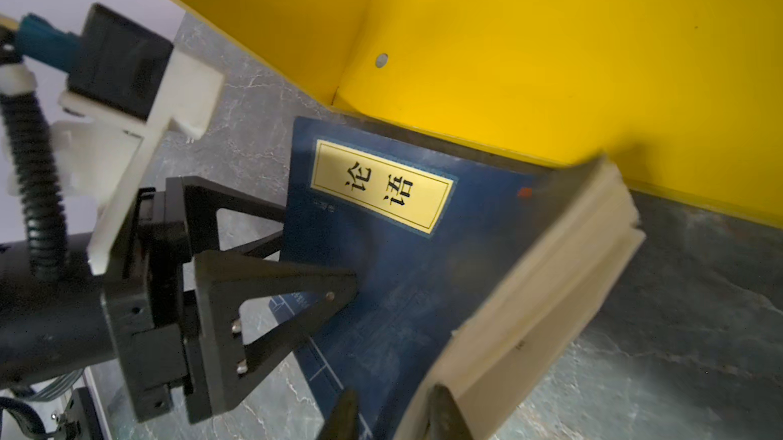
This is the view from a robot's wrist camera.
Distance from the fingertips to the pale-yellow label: one hundred seven millimetres.
